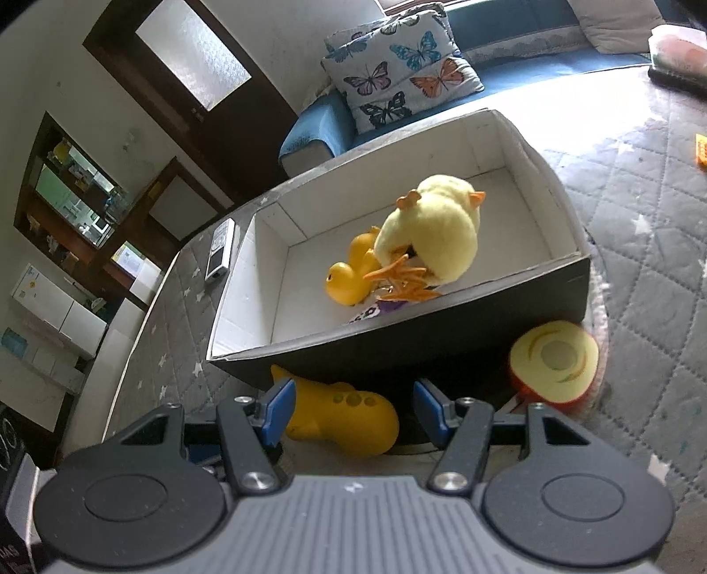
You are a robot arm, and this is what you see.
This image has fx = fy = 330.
If you covered the left half of this photo with your hand, would most of the white cardboard box near x=526, y=277 still be visible?
(A) yes
(B) no
A
If y increases upward from the bottom of the image, is the y of the yellow rubber duck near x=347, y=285 minus the y of the yellow rubber toy near x=354, y=419 negative or positive?
(A) negative
(B) positive
B
